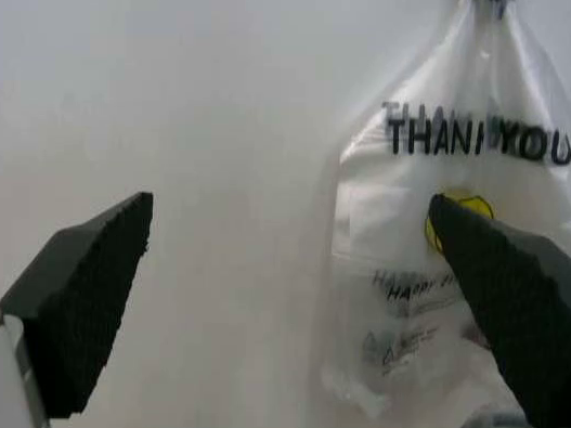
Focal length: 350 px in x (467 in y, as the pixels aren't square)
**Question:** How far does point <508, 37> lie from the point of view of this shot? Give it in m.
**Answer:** Roughly 0.410 m

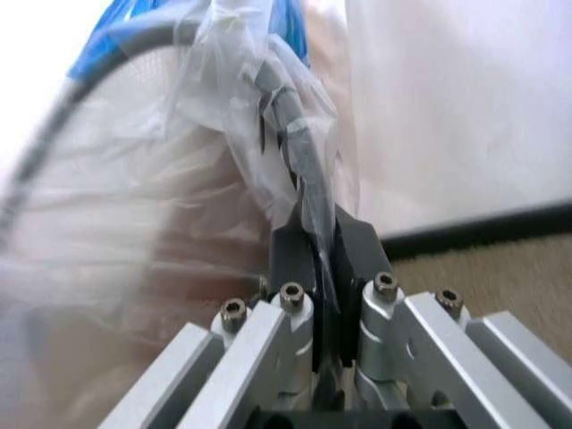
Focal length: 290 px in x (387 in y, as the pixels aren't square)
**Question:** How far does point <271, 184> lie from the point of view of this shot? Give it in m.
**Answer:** Roughly 0.118 m

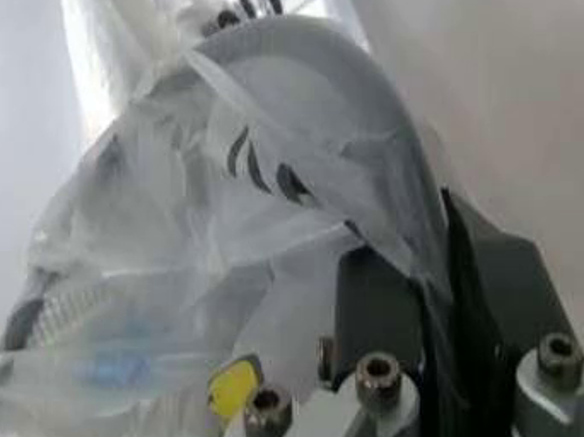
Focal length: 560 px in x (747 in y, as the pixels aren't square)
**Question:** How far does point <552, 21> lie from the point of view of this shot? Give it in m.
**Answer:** Roughly 0.384 m

